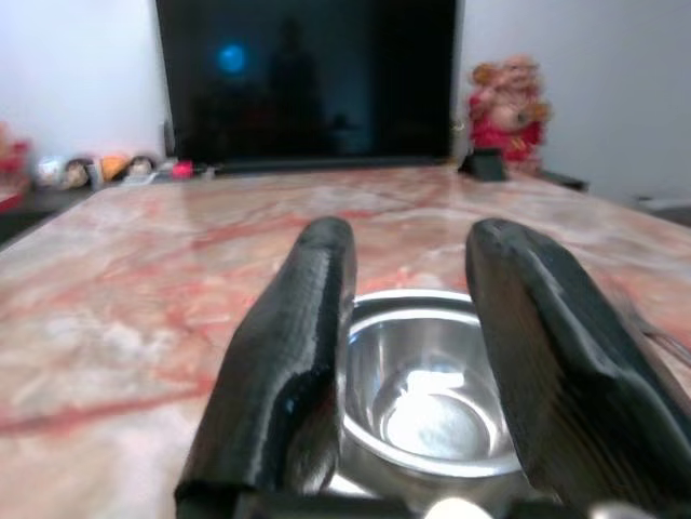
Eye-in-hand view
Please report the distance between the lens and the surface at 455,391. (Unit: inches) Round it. 10 in
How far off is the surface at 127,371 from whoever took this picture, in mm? 304 mm
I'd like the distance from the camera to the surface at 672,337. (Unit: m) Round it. 0.32 m
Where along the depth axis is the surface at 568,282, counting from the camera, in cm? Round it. 7 cm
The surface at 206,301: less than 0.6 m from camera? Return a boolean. true
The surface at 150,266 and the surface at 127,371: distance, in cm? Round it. 21 cm
